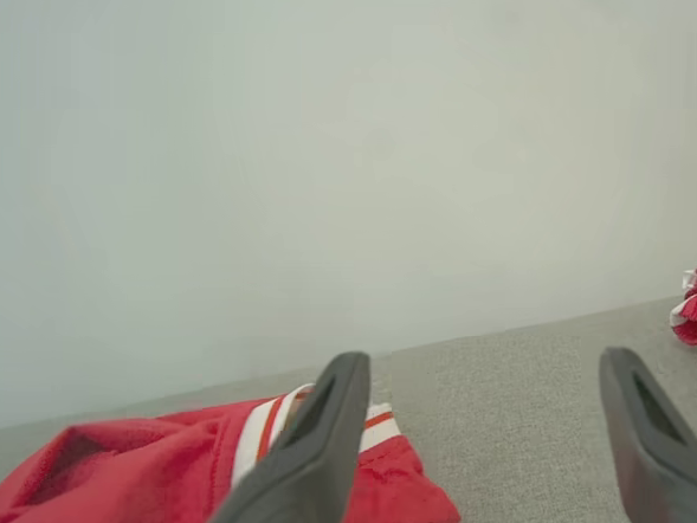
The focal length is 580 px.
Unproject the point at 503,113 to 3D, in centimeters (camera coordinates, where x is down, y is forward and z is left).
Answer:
(-14.4, 56.8, -14.8)

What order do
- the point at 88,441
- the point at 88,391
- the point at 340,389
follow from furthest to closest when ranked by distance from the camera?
the point at 88,391
the point at 88,441
the point at 340,389

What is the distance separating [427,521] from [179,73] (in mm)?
510

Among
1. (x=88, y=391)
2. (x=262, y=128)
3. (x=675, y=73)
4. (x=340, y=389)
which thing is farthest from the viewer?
(x=88, y=391)

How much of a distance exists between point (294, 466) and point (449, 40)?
54.3 cm

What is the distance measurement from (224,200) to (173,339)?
17.0cm

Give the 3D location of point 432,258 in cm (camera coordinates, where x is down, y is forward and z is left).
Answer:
(-0.4, 61.9, -8.7)

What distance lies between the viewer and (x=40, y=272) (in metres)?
0.71

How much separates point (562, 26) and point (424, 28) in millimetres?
127

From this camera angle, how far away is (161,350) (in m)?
0.71

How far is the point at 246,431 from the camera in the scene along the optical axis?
22.9 cm

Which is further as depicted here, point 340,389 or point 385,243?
point 385,243

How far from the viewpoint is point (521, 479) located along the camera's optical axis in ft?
0.88

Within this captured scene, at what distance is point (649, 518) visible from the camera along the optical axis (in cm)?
7.4

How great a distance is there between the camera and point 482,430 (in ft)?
1.05

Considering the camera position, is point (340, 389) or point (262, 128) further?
point (262, 128)

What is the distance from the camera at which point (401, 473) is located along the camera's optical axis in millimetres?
241

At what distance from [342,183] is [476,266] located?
0.16m

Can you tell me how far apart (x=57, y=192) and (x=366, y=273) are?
12.21 inches

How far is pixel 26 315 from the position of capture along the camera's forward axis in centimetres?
72.6

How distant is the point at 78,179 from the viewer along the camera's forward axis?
0.67 meters

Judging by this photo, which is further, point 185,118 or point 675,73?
point 185,118

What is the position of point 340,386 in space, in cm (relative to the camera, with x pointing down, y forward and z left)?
(2.1, 10.1, 0.2)
